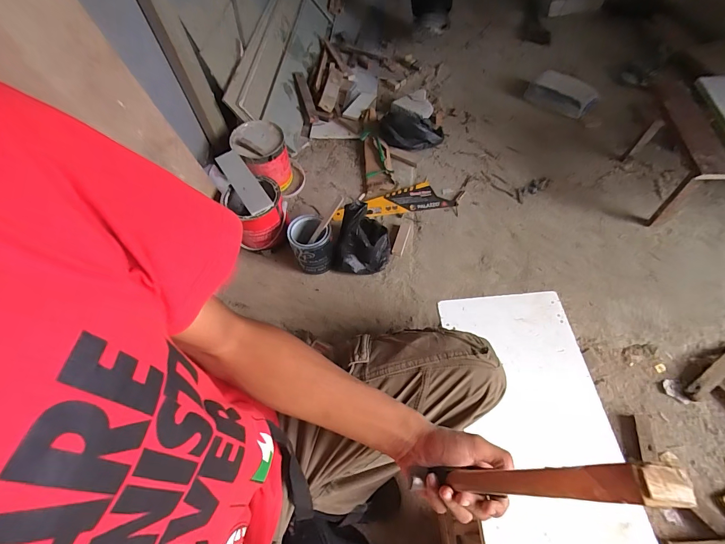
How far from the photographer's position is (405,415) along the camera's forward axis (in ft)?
1.34

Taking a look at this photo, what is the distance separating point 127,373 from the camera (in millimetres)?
200

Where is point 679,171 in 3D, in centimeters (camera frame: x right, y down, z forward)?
(95.4, -30.1, 108.5)

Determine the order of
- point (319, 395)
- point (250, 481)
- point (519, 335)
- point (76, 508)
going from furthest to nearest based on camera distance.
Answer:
point (519, 335) > point (319, 395) > point (250, 481) > point (76, 508)

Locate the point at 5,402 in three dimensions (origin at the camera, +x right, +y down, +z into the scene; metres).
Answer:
(-0.148, 0.054, 0.149)

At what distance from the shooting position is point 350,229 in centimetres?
90.6

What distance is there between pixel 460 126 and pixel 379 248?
64.7 centimetres

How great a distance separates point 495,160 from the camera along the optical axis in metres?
1.17

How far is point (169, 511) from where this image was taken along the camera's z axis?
0.759ft

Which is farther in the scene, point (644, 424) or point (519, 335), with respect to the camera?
point (644, 424)

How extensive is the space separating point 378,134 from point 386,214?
0.31 metres

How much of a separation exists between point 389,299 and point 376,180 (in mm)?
398

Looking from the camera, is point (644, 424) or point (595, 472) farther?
point (644, 424)

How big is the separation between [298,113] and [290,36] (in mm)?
365

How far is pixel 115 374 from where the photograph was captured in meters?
0.19

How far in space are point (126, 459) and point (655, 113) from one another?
1588 mm

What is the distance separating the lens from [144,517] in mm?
212

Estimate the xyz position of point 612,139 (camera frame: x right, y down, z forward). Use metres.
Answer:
(0.807, -0.426, 1.164)

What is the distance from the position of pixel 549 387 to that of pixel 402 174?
76.2cm

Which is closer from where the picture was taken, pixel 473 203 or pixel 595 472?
pixel 595 472

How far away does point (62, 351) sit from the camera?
172mm

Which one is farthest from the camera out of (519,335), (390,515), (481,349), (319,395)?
(390,515)

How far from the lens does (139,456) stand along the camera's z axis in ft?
0.66
